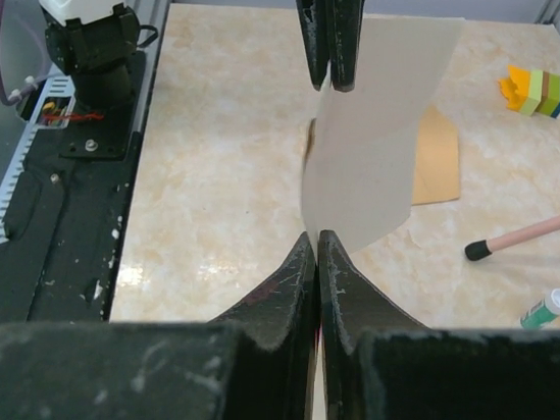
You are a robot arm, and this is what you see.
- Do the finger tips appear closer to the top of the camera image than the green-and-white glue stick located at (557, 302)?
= Yep.
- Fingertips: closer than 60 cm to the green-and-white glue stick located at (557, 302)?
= Yep.
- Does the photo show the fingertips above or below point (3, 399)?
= Above.
